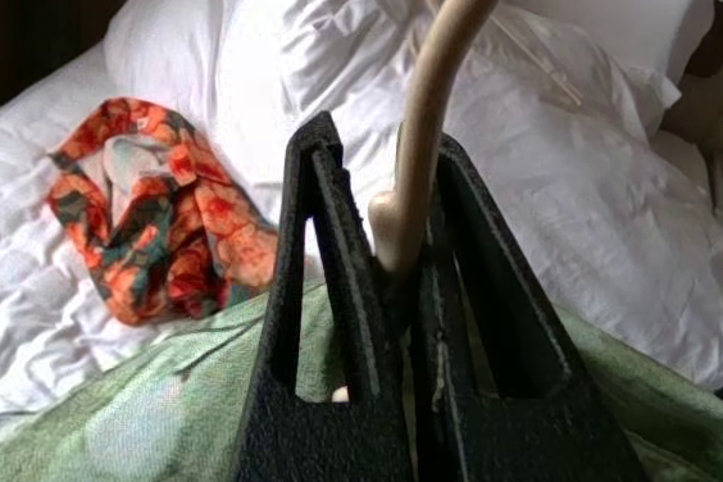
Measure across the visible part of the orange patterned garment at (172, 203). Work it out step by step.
Real span ≈ 22.6 cm
Edge pixels: (87, 267), (222, 167)
Span in the image = sqrt((222 - 87)^2 + (267 - 167)^2) = 168 px
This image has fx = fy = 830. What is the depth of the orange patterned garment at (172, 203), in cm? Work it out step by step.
Distance = focal length * real span / span in the image = 830 * 22.6 / 168 = 111.7 cm
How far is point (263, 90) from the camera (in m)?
1.137
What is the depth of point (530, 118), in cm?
110.5
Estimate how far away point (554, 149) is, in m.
1.092
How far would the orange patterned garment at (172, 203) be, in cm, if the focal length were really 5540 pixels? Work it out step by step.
Distance = focal length * real span / span in the image = 5540 * 22.6 / 168 = 745.3 cm
